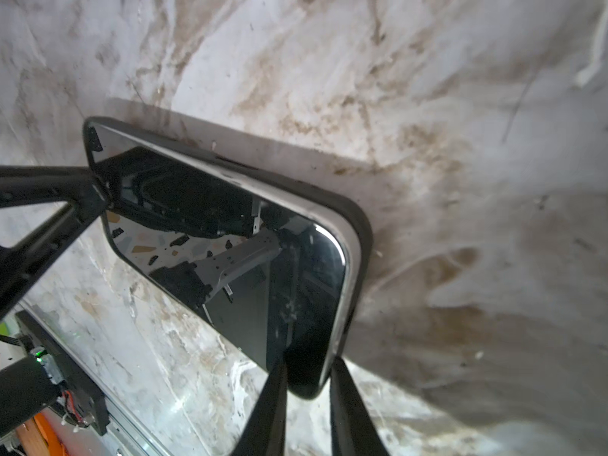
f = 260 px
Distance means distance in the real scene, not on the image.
straight-line distance the point at (219, 63) to the point at (332, 179): 2.3 inches
point-to-point distance the point at (508, 142)–the point at (499, 380): 2.5 inches
depth reading for the point at (508, 142): 2.3 inches
